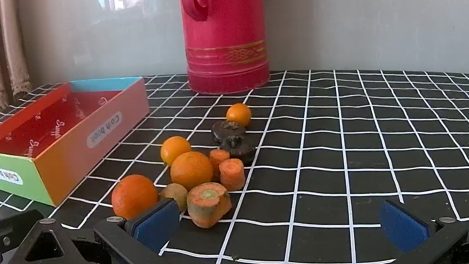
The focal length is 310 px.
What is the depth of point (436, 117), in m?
0.395
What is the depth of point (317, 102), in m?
0.455
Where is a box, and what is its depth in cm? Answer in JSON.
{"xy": [38, 162], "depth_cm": 22.4}
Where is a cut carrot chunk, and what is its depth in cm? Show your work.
Pixel: (232, 170)
Edge pixels: (230, 158), (233, 190)
Apparent span = sqrt((233 - 230)^2 + (190 - 158)^2) = 32 px
Physical span ≈ 3.0 cm
Depth = focal length * physical span / apparent span = 310 * 3.0 / 32 = 29.1 cm
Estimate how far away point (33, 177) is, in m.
0.229
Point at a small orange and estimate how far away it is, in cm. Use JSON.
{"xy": [175, 146], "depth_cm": 30.3}
